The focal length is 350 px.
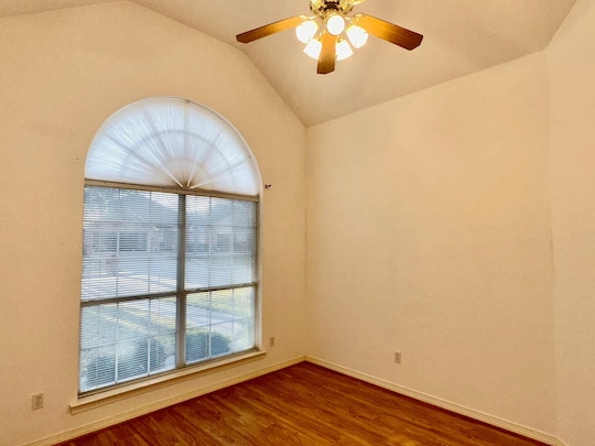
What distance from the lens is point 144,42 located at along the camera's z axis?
319cm

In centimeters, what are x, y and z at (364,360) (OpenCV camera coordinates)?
(73, 150, 375)

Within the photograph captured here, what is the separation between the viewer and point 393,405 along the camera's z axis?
3.16 meters

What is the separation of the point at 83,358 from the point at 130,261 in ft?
2.76

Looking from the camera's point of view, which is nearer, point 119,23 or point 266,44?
point 119,23

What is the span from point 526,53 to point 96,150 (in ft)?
11.7

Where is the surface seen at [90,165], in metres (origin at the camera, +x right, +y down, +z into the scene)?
(-1.70, -0.47, 2.94)

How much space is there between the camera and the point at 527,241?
8.69 ft

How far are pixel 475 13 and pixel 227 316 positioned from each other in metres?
3.55

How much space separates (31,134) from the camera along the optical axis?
2.62 meters

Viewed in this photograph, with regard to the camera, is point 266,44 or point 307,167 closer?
point 266,44

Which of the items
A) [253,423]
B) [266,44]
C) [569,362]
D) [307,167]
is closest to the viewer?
[569,362]

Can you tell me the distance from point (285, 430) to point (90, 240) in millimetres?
2212

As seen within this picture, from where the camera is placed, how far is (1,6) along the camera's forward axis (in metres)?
2.38

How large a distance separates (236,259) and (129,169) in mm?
1408

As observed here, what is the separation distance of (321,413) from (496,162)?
2624mm

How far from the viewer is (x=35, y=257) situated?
2612 millimetres

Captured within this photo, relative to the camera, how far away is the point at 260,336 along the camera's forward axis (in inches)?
156

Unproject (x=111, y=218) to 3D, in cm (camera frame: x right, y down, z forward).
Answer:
(-158, -4, 303)

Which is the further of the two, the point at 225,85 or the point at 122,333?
the point at 225,85

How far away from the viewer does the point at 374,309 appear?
3.67 m

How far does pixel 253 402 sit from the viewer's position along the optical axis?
3.27 m

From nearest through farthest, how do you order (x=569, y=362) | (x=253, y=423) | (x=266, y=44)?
(x=569, y=362)
(x=253, y=423)
(x=266, y=44)
